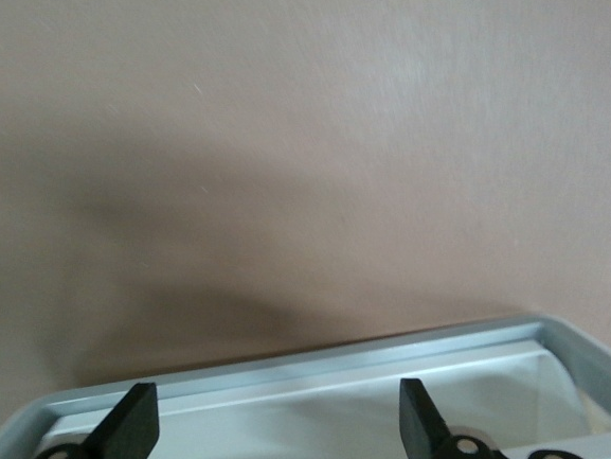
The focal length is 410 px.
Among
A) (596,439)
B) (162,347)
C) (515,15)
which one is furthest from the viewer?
(162,347)

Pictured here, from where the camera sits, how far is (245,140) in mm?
188

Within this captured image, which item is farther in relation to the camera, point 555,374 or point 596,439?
point 555,374

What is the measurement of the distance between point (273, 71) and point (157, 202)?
0.265 ft

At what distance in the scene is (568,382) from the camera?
18.1cm

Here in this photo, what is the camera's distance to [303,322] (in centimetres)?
21.3

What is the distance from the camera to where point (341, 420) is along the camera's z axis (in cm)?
19.1

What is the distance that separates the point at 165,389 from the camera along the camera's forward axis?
0.649ft

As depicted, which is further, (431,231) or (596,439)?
(431,231)

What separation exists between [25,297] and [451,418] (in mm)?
217

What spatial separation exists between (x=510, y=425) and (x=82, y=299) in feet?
0.718

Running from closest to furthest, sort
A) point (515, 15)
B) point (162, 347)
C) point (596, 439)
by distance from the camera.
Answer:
point (596, 439) → point (515, 15) → point (162, 347)

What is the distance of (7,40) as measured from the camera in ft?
0.568

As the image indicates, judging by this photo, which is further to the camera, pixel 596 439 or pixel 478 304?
pixel 478 304

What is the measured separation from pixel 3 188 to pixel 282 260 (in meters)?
0.134

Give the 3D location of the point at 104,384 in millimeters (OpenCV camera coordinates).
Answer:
(-102, 78, 206)

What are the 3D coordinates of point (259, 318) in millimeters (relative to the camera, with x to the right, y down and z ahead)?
(-24, 46, 212)

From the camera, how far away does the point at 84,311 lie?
0.207 meters

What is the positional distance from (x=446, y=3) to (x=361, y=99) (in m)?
0.053

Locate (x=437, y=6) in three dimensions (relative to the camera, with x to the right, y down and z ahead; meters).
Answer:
(0.057, -0.095, 0.175)

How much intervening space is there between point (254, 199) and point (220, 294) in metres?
0.052

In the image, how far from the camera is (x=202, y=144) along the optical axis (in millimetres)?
187

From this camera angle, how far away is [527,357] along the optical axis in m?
0.190
